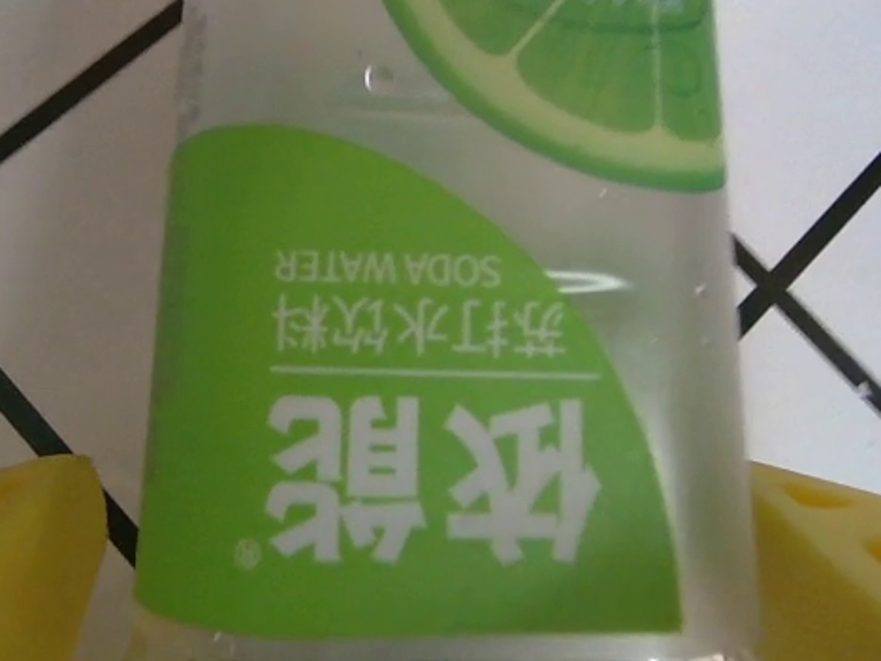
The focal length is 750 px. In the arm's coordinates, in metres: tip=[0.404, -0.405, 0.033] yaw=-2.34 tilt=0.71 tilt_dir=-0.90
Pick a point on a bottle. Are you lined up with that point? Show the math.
Bottle: pixel (448, 426)
Where the gripper would land, going straight down: (399, 495)
Gap right in the picture ≈ -0.001 m
Gap up in the picture ≈ 0.010 m
Picture right, in the arm's axes = (cos(yaw), sin(yaw)) = (cos(-2.34), sin(-2.34)) = (-0.696, -0.718)
Picture up, in the arm's axes = (-sin(yaw), cos(yaw)) = (0.718, -0.696)
Move = gap right · picture right + gap up · picture up = -0.001 · (-0.696, -0.718) + 0.010 · (0.718, -0.696) = (0.008, -0.006) m
New position = tip + move = (0.404, -0.405) + (0.008, -0.006) = (0.412, -0.411) m
Length of the move = √(0.008² + (-0.006)²) = 0.010 m
Lined up (within 0.02 m)? 0.010 < 0.02, so yes
